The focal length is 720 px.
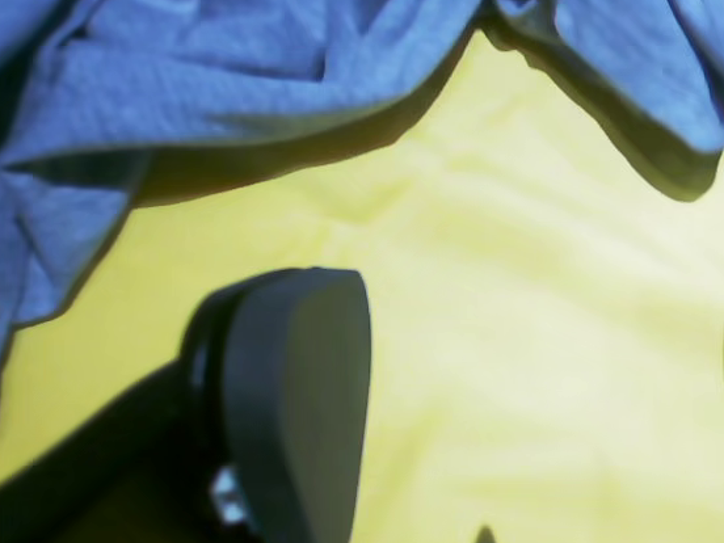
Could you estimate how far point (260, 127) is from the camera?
0.254 m

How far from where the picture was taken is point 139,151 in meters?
0.260

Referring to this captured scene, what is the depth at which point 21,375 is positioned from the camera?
9.43 inches

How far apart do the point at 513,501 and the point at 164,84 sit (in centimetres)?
17.9

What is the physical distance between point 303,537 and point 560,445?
18.9 centimetres

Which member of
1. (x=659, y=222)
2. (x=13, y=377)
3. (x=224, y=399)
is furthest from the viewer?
(x=659, y=222)

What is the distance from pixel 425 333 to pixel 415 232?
0.128 feet

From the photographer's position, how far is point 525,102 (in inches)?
11.99

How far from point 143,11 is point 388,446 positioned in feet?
0.554

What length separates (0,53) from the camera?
24.9 cm

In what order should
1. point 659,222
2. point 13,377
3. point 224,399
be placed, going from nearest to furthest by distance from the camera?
1. point 224,399
2. point 13,377
3. point 659,222

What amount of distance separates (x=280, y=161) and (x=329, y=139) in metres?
0.021

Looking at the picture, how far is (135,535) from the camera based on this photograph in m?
0.075

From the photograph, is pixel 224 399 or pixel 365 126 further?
pixel 365 126

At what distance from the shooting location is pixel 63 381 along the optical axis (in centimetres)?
24.1

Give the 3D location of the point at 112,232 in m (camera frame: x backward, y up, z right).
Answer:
(-0.258, 0.011, -0.076)

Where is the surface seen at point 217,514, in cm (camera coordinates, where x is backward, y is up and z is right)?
(-8.6, -2.8, -1.6)

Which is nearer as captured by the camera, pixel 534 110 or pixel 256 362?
pixel 256 362

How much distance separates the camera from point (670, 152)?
310mm

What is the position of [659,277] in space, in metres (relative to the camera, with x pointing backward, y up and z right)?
(-0.289, -0.001, 0.125)

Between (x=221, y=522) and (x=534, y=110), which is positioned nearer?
(x=221, y=522)

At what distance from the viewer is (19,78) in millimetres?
260

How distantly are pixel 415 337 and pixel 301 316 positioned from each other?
0.175 metres
